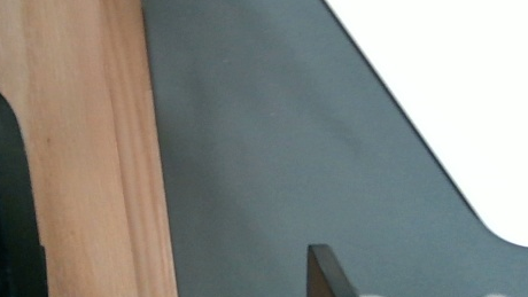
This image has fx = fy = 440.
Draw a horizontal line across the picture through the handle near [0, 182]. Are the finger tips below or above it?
below
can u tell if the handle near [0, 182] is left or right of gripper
left
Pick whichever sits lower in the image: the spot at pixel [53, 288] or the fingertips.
the spot at pixel [53, 288]
